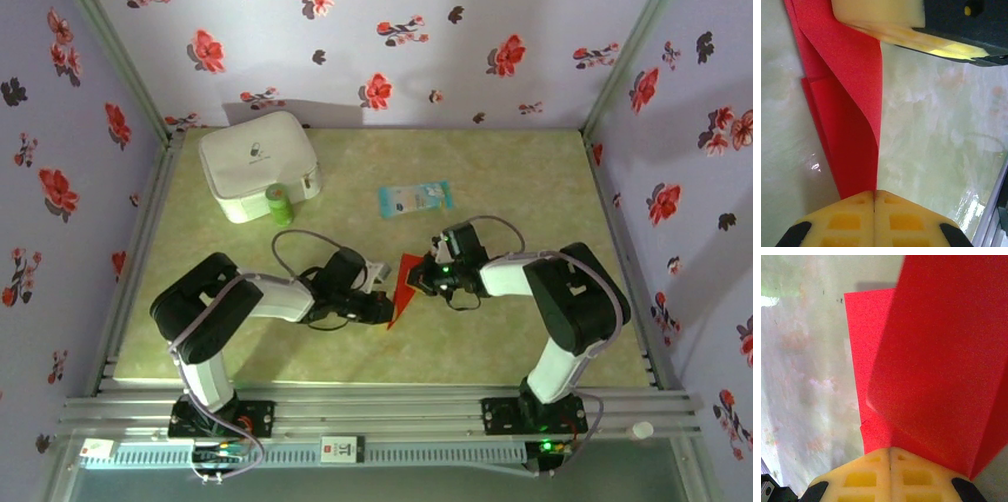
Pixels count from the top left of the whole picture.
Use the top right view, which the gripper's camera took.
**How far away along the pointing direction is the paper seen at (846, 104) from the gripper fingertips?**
around 1 cm

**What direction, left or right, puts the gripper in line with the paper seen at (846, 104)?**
left

